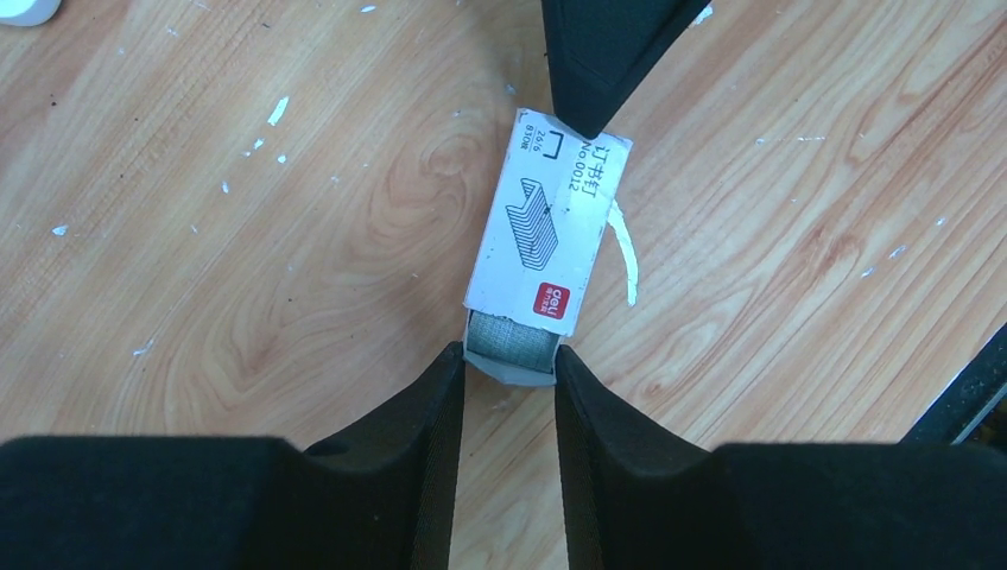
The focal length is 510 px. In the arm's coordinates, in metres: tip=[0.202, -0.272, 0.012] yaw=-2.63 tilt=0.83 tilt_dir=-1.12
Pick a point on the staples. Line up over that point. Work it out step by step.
Staples: pixel (513, 340)
Where the gripper would land: (510, 353)
Error right in the image ≈ 0.000 m
Error up in the image ≈ 0.004 m
Image right, in the arm's axes = (cos(yaw), sin(yaw)) = (cos(-2.63), sin(-2.63)) = (-0.872, -0.490)
Image up, in the arm's axes = (-sin(yaw), cos(yaw)) = (0.490, -0.872)
Move = error right × image right + error up × image up = 0.000 × (-0.872, -0.490) + 0.004 × (0.490, -0.872) = (0.002, -0.003) m
New position = tip + move = (0.202, -0.272) + (0.002, -0.003) = (0.204, -0.275) m
Distance to move = √(0.002² + (-0.003)²) = 0.004 m
Lined up before the move (within 0.02 m)? 0.004 < 0.02, so yes
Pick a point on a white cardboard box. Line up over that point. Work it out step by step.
White cardboard box: pixel (549, 219)
Where the gripper would land: (510, 353)
Error right in the image ≈ 0.009 m
Error up in the image ≈ 0.037 m
Image right, in the arm's axes = (cos(yaw), sin(yaw)) = (cos(-2.63), sin(-2.63)) = (-0.872, -0.490)
Image up, in the arm's axes = (-sin(yaw), cos(yaw)) = (0.490, -0.872)
Move = error right × image right + error up × image up = 0.009 × (-0.872, -0.490) + 0.037 × (0.490, -0.872) = (0.010, -0.037) m
New position = tip + move = (0.202, -0.272) + (0.010, -0.037) = (0.212, -0.309) m
Distance to move = √(0.010² + (-0.037)²) = 0.038 m
Lined up before the move (within 0.02 m)? 0.038 ≥ 0.02, so no
